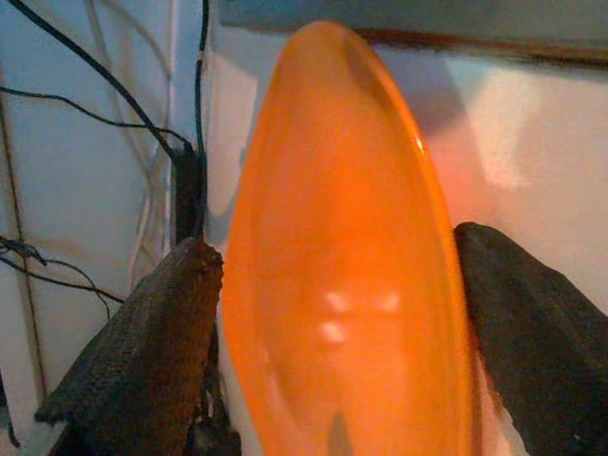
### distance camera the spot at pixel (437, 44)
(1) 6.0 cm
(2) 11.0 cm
2

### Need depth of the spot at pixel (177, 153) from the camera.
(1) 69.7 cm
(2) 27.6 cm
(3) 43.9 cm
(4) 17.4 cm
3

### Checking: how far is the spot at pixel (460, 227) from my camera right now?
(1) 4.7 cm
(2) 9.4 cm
2

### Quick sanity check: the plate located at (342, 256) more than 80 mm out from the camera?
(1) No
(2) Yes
2

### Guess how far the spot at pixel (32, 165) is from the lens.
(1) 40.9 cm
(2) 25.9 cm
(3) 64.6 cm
1

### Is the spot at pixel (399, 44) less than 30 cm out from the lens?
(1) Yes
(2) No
1

